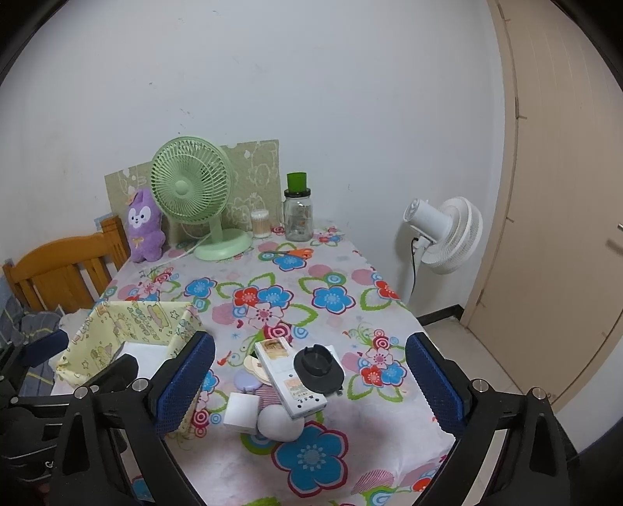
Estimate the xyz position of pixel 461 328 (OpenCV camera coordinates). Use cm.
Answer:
(93.9, 38.4, 123.1)

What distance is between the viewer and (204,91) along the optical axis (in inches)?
19.90

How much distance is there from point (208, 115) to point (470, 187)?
42.12 inches

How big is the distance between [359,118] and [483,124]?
644mm

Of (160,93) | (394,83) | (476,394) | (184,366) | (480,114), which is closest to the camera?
(476,394)

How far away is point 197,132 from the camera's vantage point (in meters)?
0.566

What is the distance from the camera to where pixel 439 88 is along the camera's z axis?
61.9 cm

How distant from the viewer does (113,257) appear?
0.621 metres

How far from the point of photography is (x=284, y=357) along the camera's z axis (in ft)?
0.957

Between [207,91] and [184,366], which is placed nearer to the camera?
[184,366]

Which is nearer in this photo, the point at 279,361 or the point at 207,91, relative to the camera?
the point at 279,361

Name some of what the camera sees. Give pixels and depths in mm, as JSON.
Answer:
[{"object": "white ball", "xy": [278, 424], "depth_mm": 226}, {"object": "white case", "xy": [290, 376], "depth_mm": 266}, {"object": "lilac disc", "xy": [247, 382], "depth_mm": 284}, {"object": "fabric box", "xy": [136, 319], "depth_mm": 298}, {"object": "square box", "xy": [243, 413], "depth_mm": 231}]

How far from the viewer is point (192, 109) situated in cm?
52.5

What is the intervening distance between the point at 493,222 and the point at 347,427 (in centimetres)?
120.8

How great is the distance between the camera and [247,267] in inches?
21.74

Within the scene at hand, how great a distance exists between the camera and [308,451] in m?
0.208

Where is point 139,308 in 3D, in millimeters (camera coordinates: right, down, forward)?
(-257, 63, 292)

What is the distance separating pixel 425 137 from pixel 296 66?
518 millimetres
